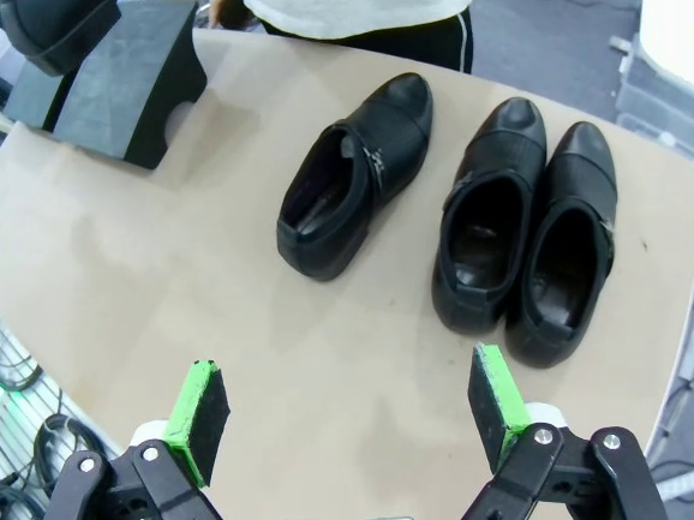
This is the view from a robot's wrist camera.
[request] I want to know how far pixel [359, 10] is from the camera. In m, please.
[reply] 0.500 metres
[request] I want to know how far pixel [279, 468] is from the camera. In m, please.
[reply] 0.394 metres
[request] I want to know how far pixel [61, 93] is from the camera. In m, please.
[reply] 0.598 metres
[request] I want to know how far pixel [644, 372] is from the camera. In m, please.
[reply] 0.349 metres
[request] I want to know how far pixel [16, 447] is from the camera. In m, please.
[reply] 0.616 metres
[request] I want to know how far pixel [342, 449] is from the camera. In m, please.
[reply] 0.389 metres
